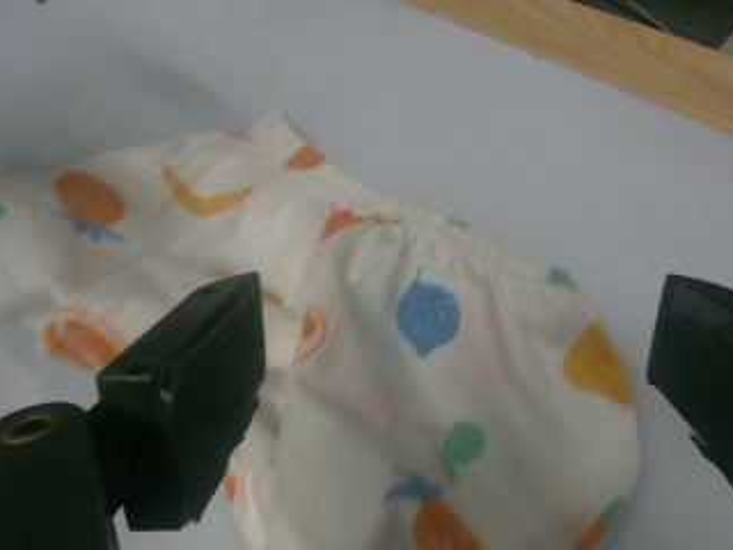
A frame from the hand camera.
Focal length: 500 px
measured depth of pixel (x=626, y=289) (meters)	0.20
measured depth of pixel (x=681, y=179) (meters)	0.22
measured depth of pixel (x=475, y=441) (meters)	0.18
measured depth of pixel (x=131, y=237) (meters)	0.23
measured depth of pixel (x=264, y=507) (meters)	0.16
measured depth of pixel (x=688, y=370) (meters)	0.08
